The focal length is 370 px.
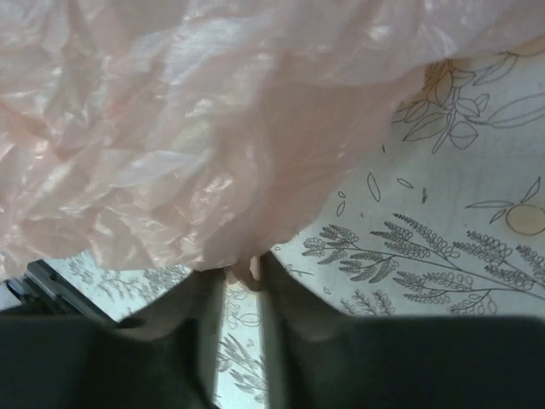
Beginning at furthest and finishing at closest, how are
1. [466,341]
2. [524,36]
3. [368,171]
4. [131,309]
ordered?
[131,309] > [368,171] > [524,36] > [466,341]

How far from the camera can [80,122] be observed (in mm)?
107

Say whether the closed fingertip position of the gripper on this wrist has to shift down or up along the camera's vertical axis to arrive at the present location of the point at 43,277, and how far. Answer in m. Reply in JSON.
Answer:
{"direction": "down", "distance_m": 0.086}

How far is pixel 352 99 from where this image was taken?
110mm

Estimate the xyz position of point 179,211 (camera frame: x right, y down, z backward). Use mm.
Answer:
(-27, 2, -106)

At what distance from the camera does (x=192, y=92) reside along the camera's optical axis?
0.098 m

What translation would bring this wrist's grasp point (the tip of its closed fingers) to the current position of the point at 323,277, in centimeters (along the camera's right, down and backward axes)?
(3.8, 1.7, -4.1)

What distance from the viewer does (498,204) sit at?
0.137 m

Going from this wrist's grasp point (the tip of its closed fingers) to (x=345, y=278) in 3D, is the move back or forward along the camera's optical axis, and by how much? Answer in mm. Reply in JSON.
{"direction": "forward", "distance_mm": 32}

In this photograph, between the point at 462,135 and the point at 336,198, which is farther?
the point at 336,198

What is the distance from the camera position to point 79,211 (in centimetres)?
11.4

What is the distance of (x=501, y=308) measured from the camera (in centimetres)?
14.0

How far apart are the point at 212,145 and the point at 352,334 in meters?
0.075

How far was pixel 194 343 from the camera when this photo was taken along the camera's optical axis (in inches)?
2.20

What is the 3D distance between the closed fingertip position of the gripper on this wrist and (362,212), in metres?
0.060

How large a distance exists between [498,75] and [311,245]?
106 mm

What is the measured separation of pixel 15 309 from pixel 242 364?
410 millimetres

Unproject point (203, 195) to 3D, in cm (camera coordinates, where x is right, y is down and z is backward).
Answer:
(-2.0, -0.3, -10.3)

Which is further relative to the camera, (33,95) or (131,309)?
(131,309)

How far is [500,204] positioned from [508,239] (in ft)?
0.041

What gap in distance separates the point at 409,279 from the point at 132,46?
137mm

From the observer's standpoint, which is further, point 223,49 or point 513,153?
point 513,153

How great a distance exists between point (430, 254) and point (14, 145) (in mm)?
158

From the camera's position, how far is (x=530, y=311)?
0.441 ft

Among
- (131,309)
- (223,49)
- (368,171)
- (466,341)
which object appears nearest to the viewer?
(466,341)

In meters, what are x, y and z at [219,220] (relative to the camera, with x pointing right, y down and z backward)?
(-0.016, 0.005, -0.105)

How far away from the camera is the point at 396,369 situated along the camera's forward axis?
0.031 metres
